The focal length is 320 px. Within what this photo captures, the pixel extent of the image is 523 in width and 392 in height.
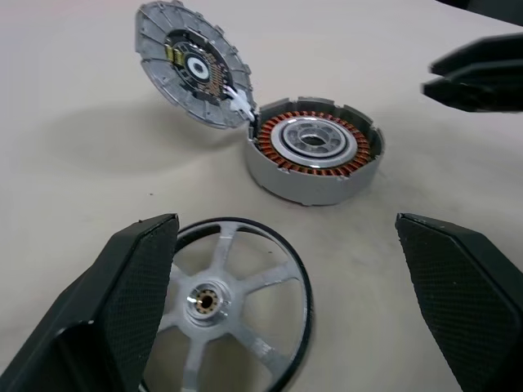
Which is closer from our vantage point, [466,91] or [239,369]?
[239,369]

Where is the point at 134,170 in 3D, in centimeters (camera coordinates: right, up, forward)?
(-8.6, 1.8, 21.8)

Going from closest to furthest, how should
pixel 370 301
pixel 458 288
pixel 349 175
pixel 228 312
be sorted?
pixel 458 288 → pixel 228 312 → pixel 370 301 → pixel 349 175

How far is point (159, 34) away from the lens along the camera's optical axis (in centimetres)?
18.6

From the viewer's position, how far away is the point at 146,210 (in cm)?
19.3

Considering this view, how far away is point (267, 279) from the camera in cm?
12.8

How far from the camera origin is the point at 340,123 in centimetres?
23.2

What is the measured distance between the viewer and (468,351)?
2.73 inches

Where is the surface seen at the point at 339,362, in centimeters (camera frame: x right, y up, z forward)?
(3.3, -7.0, 13.4)

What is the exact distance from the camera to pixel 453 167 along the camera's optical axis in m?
0.235

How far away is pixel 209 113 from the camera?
192 mm

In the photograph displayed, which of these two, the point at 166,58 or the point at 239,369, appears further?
the point at 166,58

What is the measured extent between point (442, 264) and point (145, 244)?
7.2 centimetres

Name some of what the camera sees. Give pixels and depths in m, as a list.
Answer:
- spoked rotor [224, 314]: 0.122 m

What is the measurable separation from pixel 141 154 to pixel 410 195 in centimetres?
18.8

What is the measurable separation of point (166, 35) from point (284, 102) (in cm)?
9.1

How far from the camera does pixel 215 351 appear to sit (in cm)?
13.9

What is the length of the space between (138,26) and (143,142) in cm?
8.6
